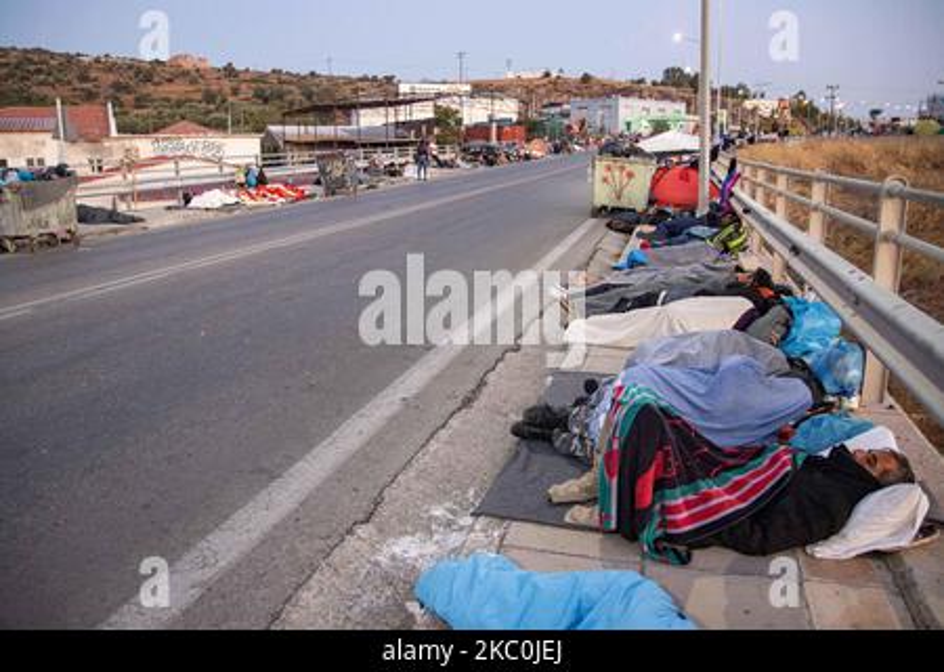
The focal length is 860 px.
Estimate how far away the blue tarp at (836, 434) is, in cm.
399.6
